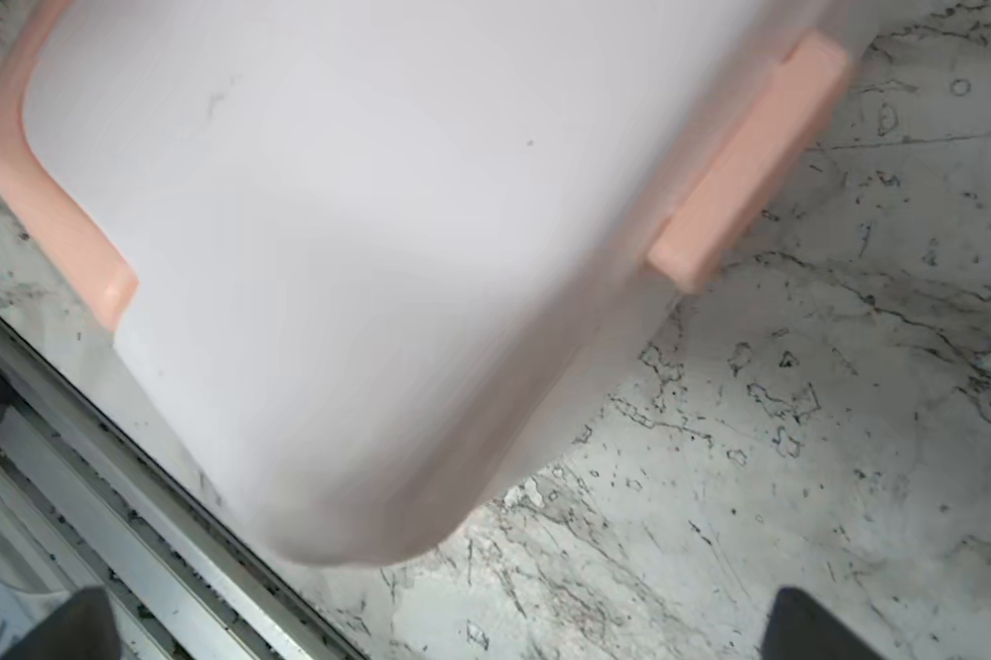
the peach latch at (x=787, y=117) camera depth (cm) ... 10
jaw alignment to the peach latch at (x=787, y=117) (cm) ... right by 5, then up by 6
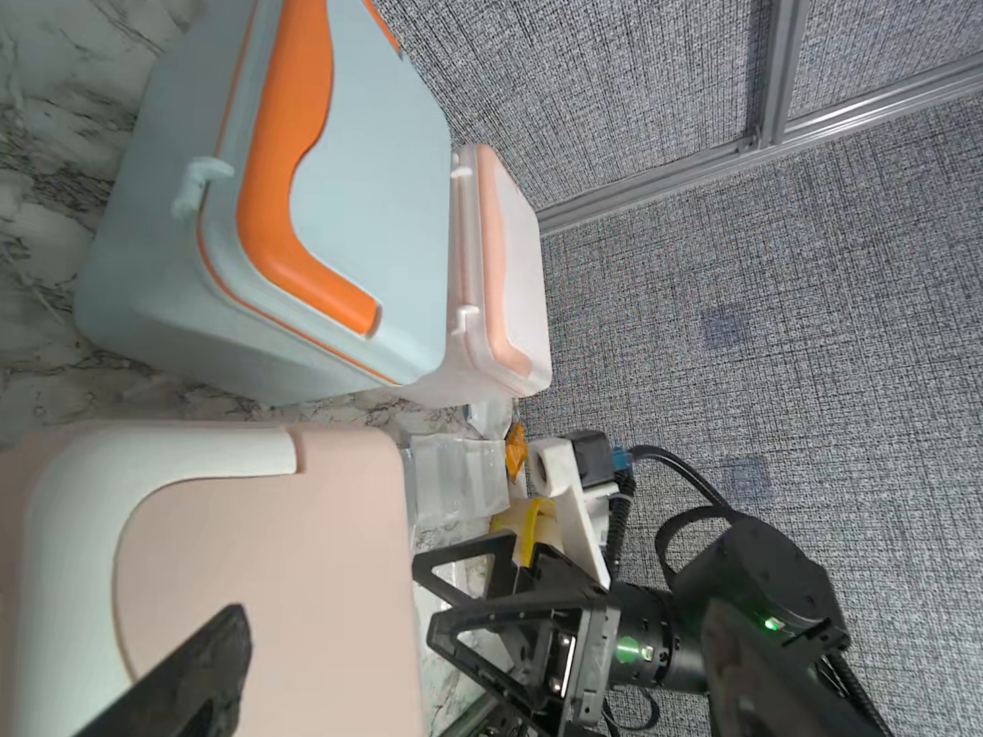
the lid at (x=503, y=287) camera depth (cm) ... 40
